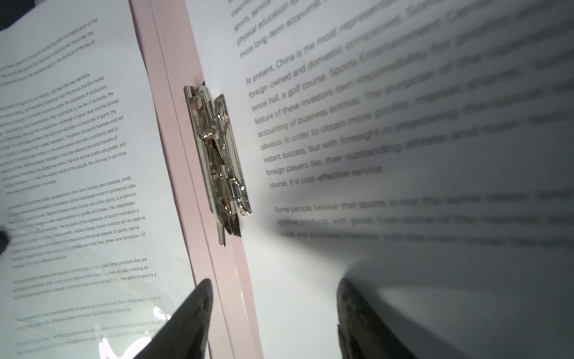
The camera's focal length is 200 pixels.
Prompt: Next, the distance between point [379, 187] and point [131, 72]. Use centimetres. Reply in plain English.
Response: Taking depth into account, point [379, 187] and point [131, 72] are 18.3 cm apart.

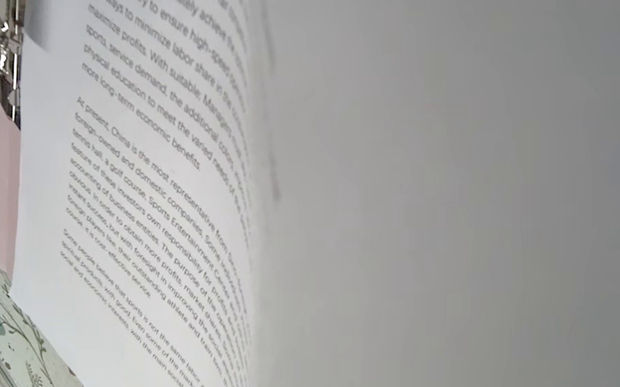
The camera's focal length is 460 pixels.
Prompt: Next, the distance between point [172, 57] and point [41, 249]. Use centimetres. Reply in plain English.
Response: Taking depth into account, point [172, 57] and point [41, 249] are 13.1 cm apart.

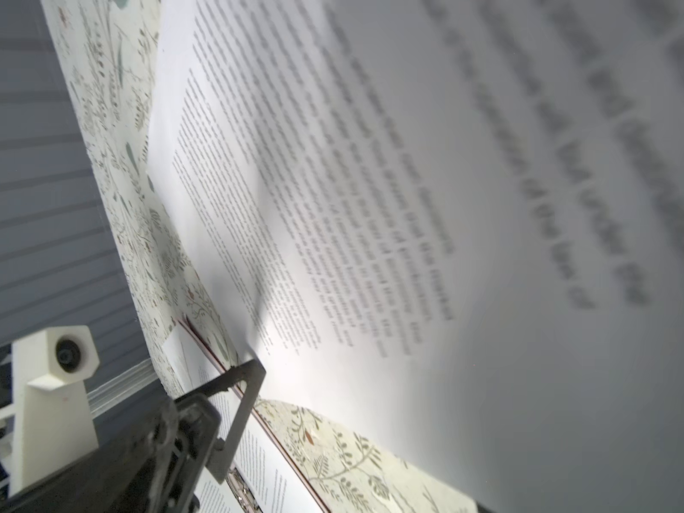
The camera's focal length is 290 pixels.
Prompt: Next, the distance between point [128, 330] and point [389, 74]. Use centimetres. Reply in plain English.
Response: Taking depth into account, point [128, 330] and point [389, 74] are 87.8 cm apart.

